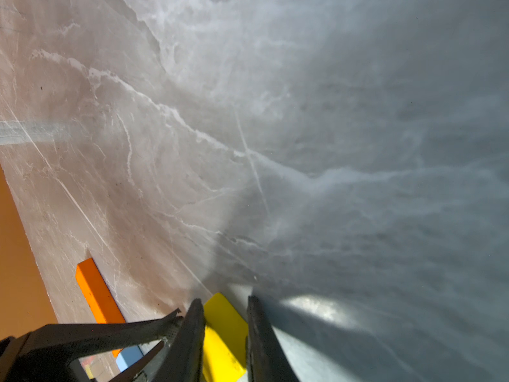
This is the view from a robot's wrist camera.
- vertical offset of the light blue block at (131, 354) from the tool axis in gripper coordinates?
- Down 12.3 cm
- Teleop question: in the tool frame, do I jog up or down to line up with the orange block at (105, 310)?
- Down
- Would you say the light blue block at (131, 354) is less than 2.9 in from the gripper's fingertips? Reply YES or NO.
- NO
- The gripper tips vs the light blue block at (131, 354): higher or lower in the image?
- Higher
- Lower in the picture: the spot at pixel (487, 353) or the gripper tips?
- The spot at pixel (487, 353)
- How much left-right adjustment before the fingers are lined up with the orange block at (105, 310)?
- Left 11.6 cm
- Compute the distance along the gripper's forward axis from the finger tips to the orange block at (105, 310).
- Roughly 7.2 cm
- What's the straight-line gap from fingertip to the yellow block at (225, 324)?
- Roughly 0.9 cm
